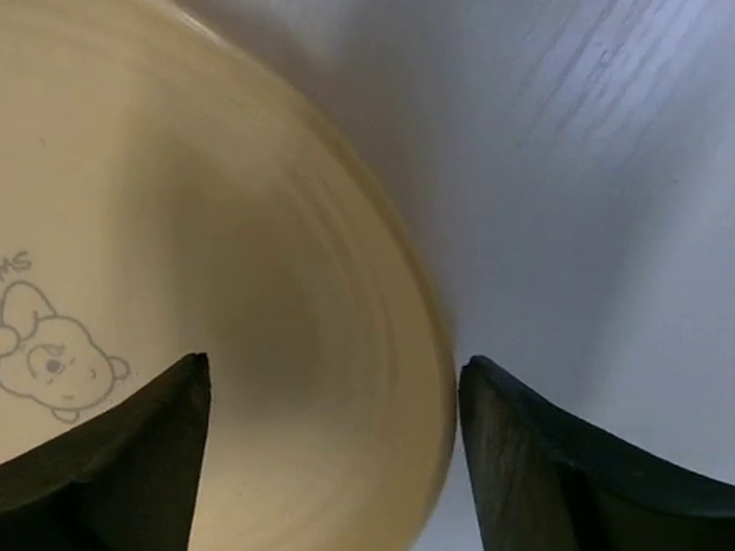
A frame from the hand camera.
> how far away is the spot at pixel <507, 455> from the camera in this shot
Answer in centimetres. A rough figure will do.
11 centimetres
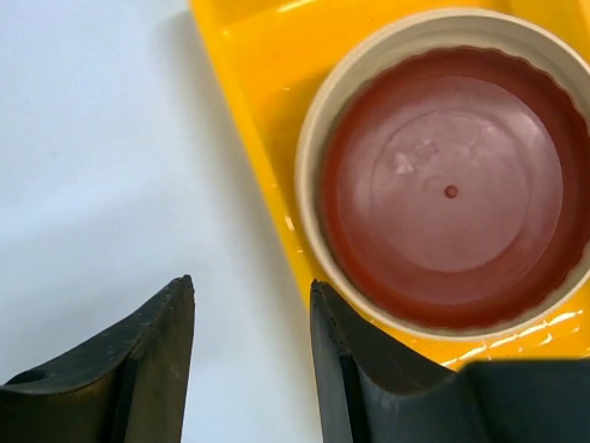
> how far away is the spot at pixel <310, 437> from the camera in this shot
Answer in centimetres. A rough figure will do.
37 centimetres
